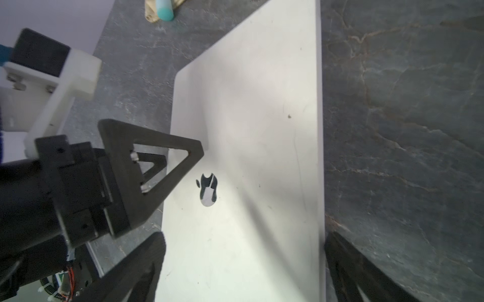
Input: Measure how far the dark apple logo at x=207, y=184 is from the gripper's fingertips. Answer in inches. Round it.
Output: 4
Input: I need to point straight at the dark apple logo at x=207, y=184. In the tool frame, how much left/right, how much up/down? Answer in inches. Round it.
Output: 2 to the left, 1 down
